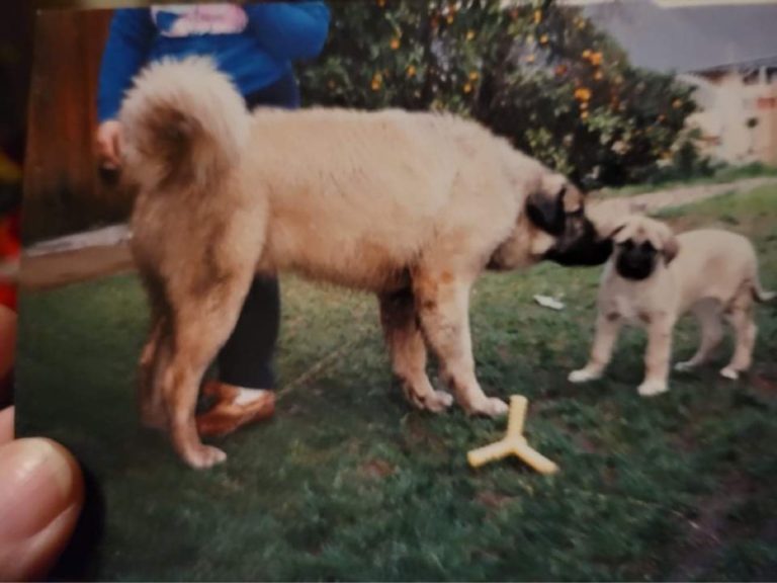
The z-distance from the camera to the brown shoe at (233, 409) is 2.87 meters.
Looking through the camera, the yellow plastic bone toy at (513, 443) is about 2.76 meters away.
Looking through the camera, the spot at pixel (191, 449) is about 2.87 meters away.
